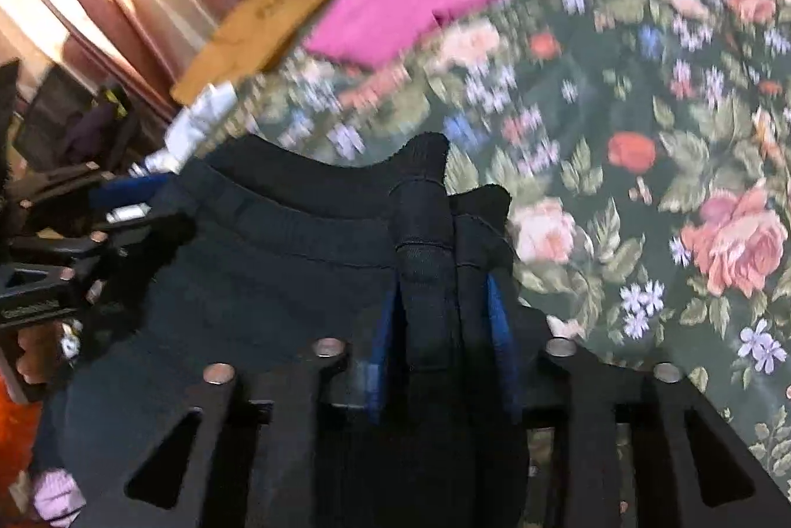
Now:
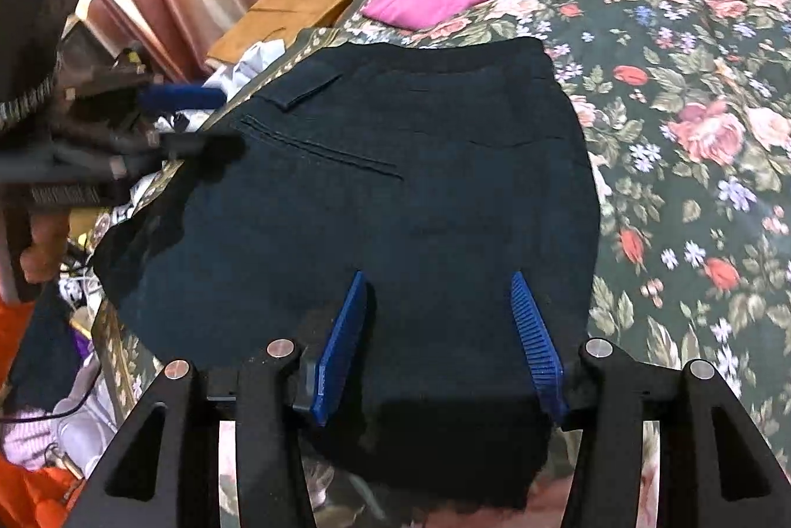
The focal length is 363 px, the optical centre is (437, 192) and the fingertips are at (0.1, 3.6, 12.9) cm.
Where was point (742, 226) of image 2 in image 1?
[758, 395]
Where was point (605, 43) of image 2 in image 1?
[595, 96]
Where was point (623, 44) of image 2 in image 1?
[621, 98]
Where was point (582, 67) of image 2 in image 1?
[560, 145]
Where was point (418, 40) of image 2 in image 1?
[341, 110]
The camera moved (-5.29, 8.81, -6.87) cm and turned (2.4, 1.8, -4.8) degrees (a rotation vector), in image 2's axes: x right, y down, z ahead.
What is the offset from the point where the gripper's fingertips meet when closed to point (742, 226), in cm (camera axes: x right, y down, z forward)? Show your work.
In image 1: (758, 395)
Lens distortion: too large to triangulate
Depth by eye ≈ 16.3 cm
Right of the camera ≈ 18.7 cm
Down from the camera ≈ 2.0 cm
From the fingertips = (right, down, depth) - fingertips = (18.7, 2.0, 16.3) - (0.1, 3.6, 12.9) = (18.6, -1.6, 3.4) cm
Between the fingers? no
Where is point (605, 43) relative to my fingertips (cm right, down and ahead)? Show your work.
In image 1: (595, 96)
Lens distortion: too large to triangulate
Depth by eye ≈ 26.4 cm
Right of the camera ≈ 14.2 cm
Down from the camera ≈ -12.7 cm
From the fingertips = (right, down, depth) - fingertips = (14.2, -12.7, 26.4) - (0.1, 3.6, 12.9) = (14.1, -16.3, 13.5) cm
Between the fingers? no
